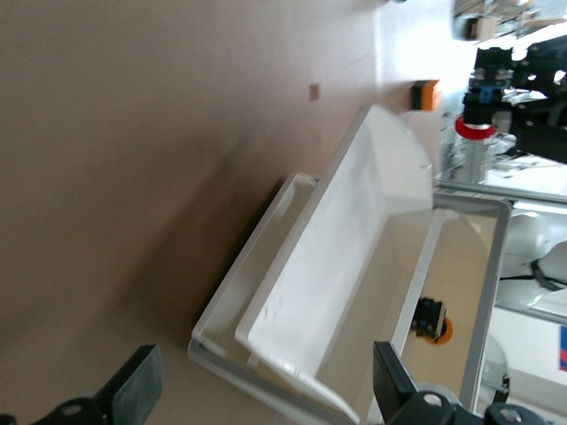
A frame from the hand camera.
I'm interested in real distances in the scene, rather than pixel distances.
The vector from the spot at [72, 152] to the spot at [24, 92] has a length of 0.048 m.
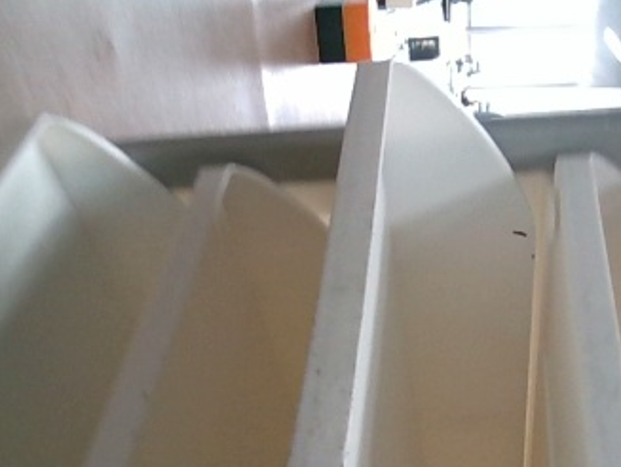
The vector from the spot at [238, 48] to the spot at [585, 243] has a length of 0.416 m.
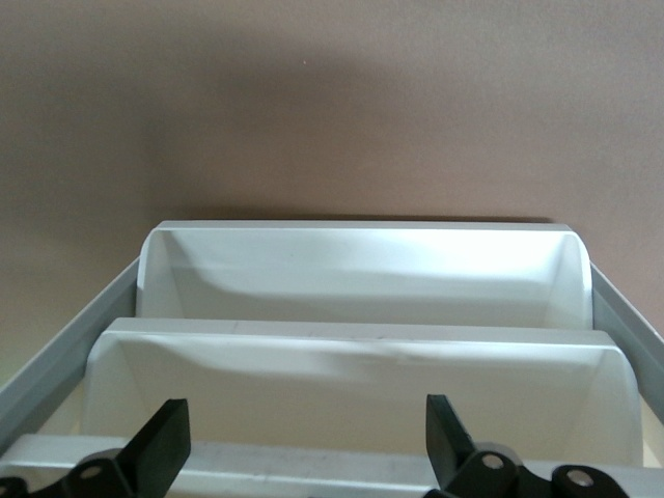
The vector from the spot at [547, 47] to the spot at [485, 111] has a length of 0.040 m.
